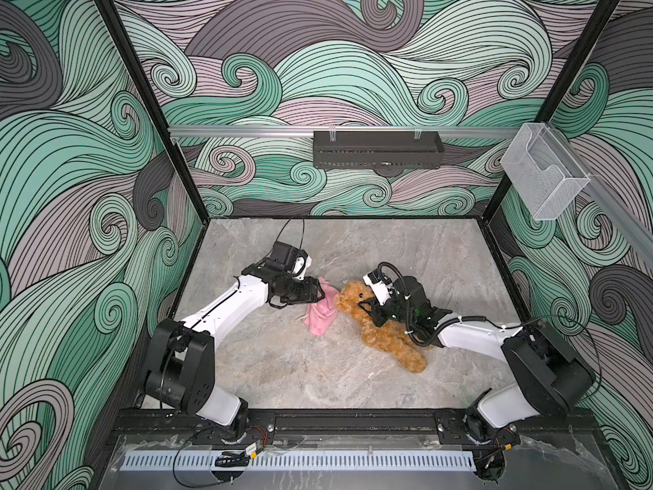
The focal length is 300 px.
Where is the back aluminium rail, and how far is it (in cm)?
(414, 131), 95.2 cm
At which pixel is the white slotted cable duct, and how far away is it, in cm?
(133, 462), 70.8 cm
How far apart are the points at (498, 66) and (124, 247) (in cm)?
115.3
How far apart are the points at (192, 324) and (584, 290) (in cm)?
96.4
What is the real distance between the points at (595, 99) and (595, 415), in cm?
81.7
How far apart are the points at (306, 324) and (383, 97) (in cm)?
73.5
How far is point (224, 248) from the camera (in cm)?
113.0
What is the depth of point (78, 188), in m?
0.653
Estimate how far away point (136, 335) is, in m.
0.852
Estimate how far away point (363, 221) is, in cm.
122.4
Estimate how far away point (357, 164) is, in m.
1.059
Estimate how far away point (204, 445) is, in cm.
72.9
